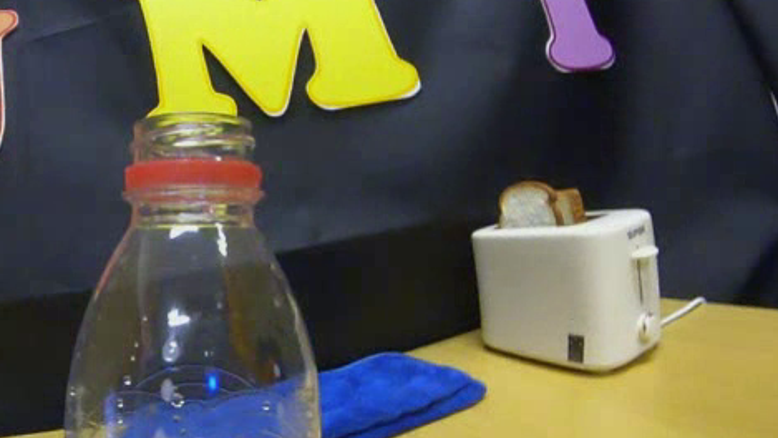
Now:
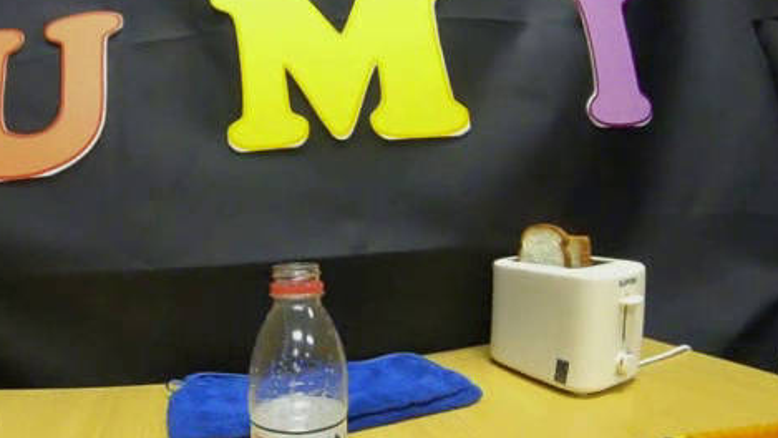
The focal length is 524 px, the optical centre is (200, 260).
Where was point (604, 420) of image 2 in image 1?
[633, 397]
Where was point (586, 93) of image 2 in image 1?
[541, 38]
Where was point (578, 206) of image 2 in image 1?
[552, 161]
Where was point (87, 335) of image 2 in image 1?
[16, 375]
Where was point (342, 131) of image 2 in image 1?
[275, 107]
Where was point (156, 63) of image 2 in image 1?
[58, 59]
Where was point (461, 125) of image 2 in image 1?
[411, 85]
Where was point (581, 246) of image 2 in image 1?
[571, 201]
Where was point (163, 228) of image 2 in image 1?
[82, 240]
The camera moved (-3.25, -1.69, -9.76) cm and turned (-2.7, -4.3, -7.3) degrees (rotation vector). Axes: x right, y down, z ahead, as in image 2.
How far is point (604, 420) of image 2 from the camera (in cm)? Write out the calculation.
Same point in image 1: (633, 397)
Lens distortion: too large to triangulate
Depth by eye ≈ 38.0 cm
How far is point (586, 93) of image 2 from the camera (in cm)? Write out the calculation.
Same point in image 1: (541, 38)
Lens distortion: too large to triangulate
Depth by eye ≈ 57.2 cm
